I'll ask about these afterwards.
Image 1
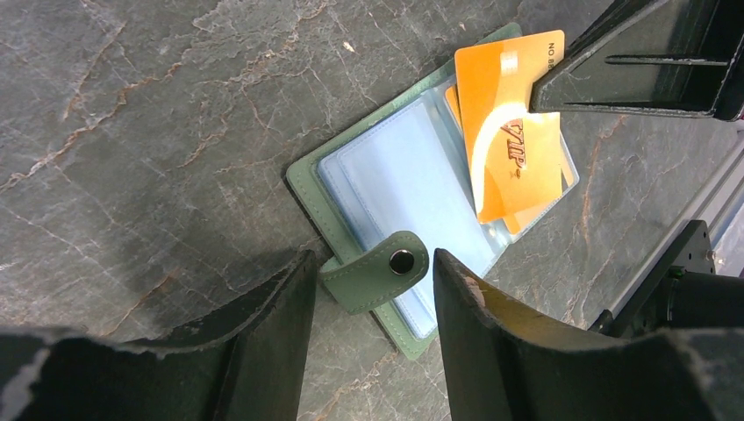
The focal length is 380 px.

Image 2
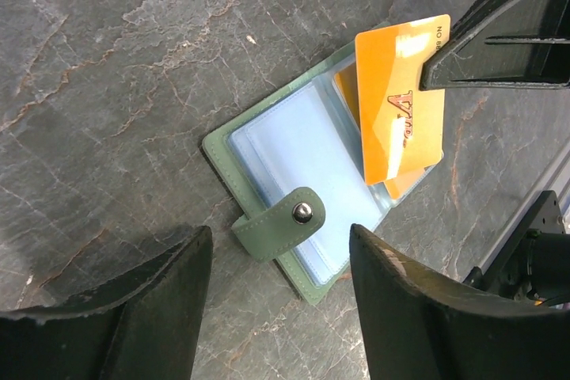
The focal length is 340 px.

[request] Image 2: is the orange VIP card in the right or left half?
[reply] Right.
